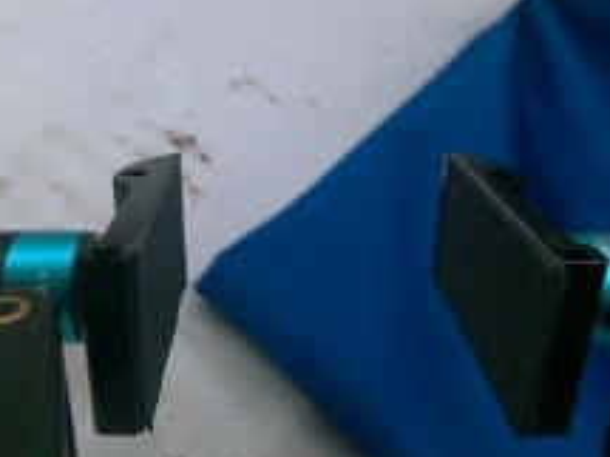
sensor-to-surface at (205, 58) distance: 19.4 centimetres
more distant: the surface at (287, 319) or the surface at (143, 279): the surface at (287, 319)
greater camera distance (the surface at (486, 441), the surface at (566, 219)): the surface at (566, 219)
